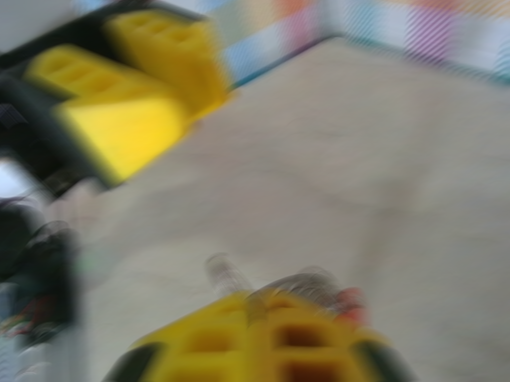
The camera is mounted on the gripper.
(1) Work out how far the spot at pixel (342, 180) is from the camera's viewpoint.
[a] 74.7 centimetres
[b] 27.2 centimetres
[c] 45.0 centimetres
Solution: c
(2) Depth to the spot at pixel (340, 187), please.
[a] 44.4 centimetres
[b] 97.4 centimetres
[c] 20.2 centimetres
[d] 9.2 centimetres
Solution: a
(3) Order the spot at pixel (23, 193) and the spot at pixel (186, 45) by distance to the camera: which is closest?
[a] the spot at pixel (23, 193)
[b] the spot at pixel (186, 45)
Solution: b
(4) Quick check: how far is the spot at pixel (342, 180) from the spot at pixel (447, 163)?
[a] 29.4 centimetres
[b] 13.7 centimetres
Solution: b
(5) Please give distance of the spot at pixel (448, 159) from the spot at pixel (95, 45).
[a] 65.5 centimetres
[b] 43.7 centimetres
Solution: b
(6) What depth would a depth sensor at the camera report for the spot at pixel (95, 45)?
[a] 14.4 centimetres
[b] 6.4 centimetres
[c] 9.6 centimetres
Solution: a
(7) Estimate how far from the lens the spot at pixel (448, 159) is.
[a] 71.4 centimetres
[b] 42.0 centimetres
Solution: b
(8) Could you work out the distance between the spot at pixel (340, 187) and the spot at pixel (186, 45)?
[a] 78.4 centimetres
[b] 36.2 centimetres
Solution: b
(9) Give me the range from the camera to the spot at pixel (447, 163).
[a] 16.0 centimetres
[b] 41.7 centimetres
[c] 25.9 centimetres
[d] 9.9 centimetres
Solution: b
